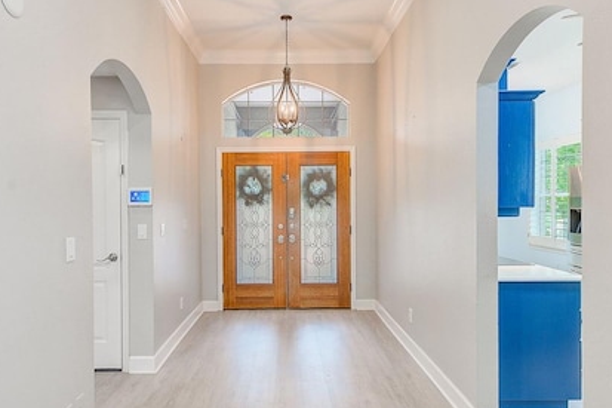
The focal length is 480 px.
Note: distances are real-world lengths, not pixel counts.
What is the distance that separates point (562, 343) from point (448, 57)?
2.03m

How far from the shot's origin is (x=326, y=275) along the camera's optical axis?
245 inches

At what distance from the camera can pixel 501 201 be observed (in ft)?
10.5

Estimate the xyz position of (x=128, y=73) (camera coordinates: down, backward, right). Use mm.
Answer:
(-906, -3294, -1241)

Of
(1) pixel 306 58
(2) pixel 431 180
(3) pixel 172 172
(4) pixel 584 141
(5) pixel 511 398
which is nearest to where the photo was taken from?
(4) pixel 584 141

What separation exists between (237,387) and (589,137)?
111 inches

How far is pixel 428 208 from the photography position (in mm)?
3796

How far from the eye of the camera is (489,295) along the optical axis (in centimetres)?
285

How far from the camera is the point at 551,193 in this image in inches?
286

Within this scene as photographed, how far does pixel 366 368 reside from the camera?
397cm

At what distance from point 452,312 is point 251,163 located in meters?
3.59

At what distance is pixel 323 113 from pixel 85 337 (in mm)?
4431

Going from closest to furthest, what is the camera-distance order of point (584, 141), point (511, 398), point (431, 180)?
point (584, 141) < point (511, 398) < point (431, 180)

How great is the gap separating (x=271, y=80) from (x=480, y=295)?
414 cm

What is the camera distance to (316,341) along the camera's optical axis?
4.73m

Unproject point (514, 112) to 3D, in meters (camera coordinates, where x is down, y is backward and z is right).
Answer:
(-0.61, -3.27, 1.39)

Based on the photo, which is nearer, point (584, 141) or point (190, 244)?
point (584, 141)

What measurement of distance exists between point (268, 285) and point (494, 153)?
12.9 ft

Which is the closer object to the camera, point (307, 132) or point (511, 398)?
point (511, 398)

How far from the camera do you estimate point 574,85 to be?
22.0 feet

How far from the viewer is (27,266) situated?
1.96 m

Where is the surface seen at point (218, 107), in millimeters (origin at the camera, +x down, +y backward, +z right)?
(-1225, -6074, -1123)

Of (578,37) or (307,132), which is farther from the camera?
(307,132)
